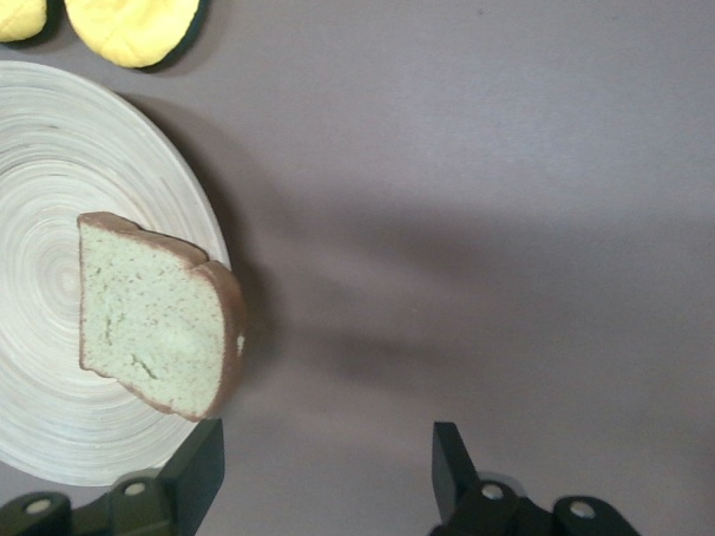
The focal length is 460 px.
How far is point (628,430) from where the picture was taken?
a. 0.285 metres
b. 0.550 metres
a.
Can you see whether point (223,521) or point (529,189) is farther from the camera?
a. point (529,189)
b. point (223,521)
b.
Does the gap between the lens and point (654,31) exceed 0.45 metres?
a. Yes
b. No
b.
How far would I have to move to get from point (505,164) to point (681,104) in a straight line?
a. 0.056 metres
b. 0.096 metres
b.
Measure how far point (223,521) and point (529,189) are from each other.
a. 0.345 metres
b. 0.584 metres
a.
